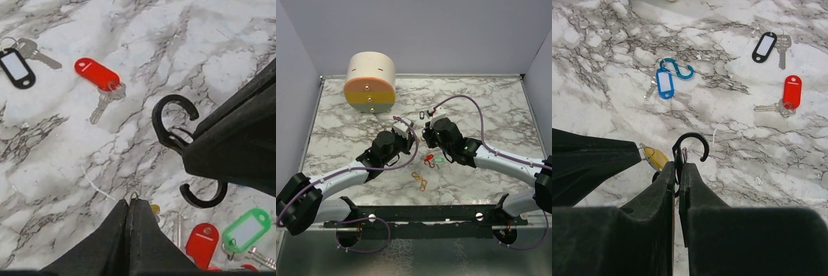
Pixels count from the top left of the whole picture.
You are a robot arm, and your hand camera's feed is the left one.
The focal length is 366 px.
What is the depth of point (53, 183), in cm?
30.0
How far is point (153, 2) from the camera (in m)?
0.41
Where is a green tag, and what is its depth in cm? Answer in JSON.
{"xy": [247, 229], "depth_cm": 30.2}
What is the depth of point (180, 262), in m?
0.08
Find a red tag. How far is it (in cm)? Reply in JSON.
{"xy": [99, 74], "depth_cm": 35.0}
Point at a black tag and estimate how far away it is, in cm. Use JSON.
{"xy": [16, 66], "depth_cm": 34.2}
